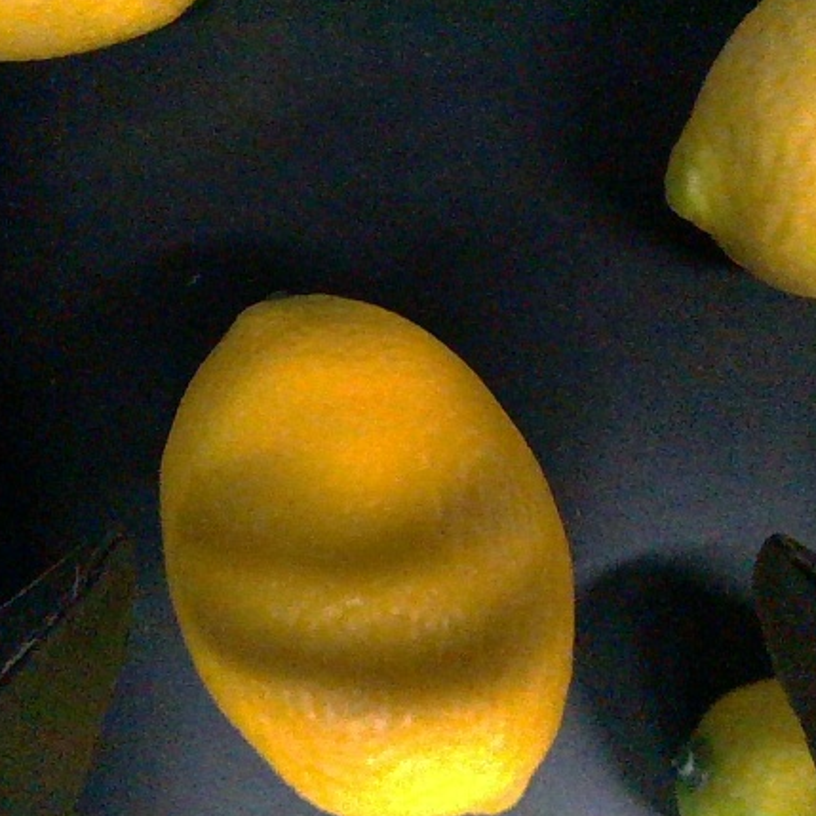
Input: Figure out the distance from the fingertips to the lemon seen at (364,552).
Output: 0.010 m.
